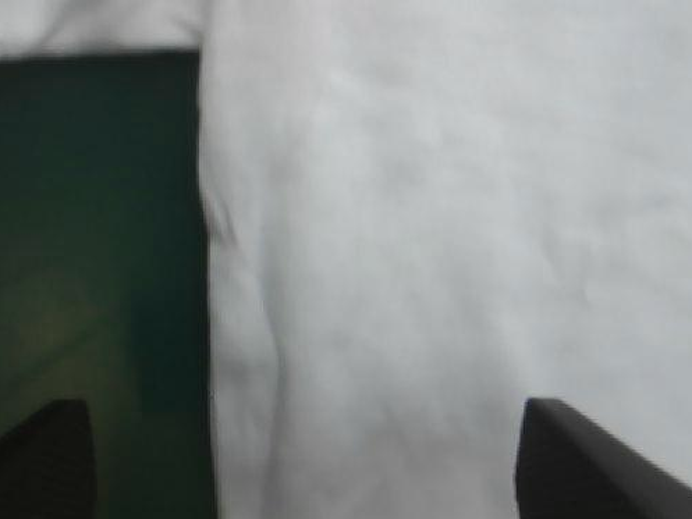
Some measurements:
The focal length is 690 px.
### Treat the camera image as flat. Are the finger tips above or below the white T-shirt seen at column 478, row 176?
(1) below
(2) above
1

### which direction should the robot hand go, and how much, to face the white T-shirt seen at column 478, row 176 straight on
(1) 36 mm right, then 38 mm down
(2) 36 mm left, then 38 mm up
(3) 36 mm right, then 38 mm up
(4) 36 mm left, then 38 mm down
3

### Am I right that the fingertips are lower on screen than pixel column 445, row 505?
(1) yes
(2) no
2

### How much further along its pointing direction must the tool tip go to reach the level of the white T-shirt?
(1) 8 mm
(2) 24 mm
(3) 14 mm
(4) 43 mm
4

